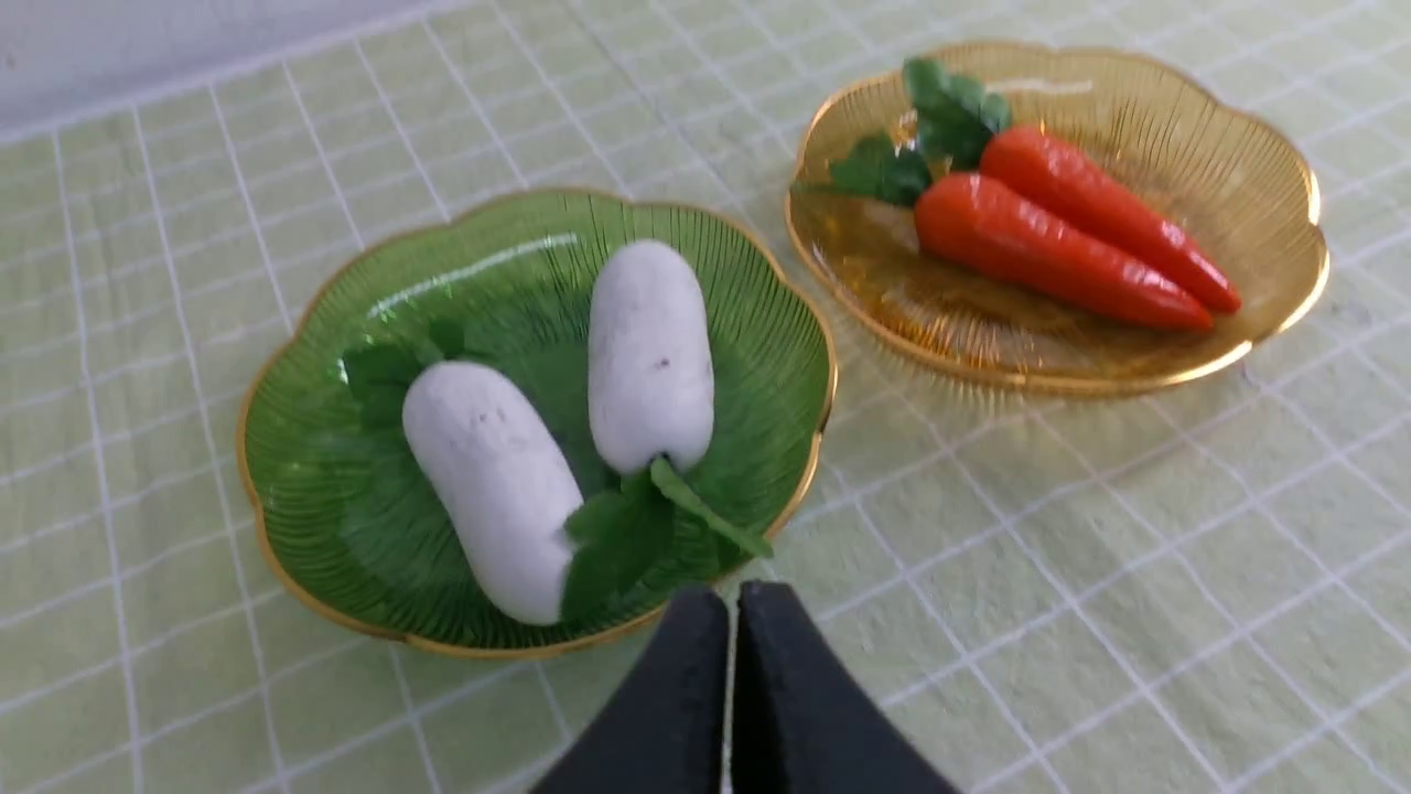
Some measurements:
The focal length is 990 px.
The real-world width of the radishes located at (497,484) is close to 4.9 cm.
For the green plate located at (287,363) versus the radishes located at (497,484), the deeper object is the green plate.
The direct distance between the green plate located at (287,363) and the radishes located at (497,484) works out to 13.7 cm.
